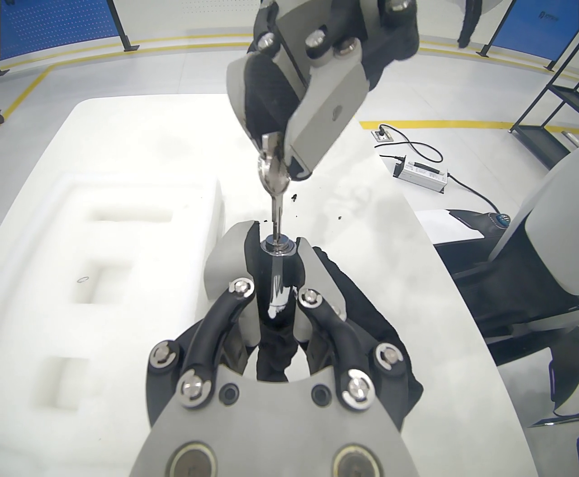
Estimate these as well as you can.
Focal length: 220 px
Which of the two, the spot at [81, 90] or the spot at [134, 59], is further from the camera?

the spot at [134, 59]

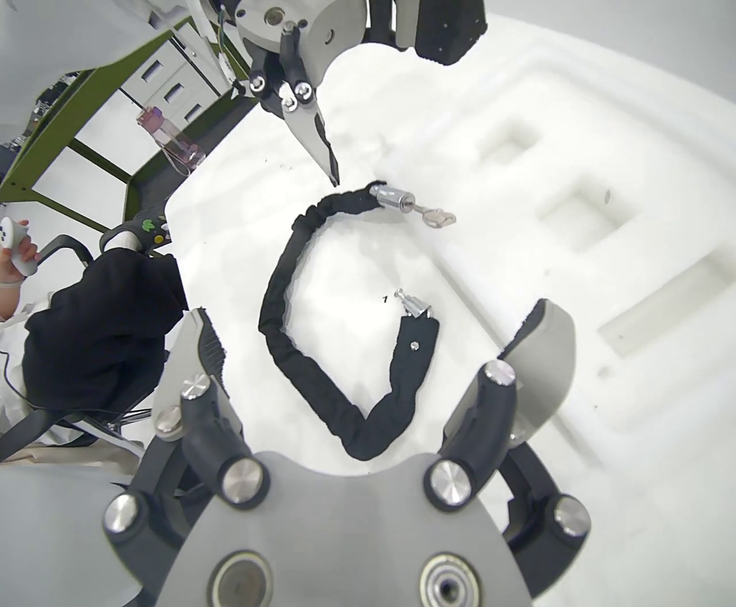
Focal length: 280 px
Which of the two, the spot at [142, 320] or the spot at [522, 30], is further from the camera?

the spot at [142, 320]

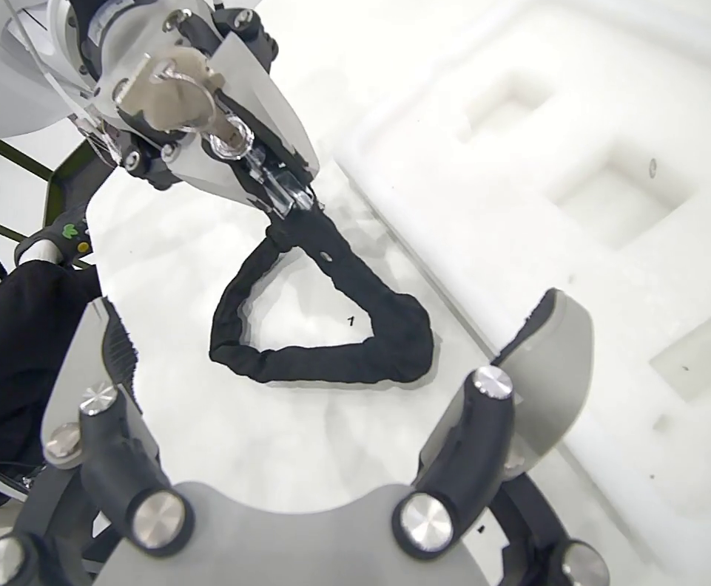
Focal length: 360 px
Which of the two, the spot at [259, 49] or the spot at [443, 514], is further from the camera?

the spot at [259, 49]

